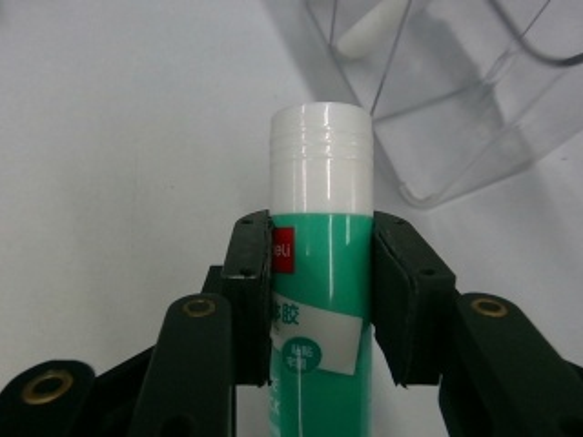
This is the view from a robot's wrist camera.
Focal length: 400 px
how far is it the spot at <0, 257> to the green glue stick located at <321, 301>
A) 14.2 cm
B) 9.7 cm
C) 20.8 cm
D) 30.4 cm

A

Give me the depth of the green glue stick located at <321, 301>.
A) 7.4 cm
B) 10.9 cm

A

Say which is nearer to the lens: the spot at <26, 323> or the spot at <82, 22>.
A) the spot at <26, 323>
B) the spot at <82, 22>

A

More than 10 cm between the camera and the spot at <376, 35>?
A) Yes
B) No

A

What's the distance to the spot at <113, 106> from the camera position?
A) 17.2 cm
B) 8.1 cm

A

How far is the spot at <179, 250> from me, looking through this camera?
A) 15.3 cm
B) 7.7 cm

A

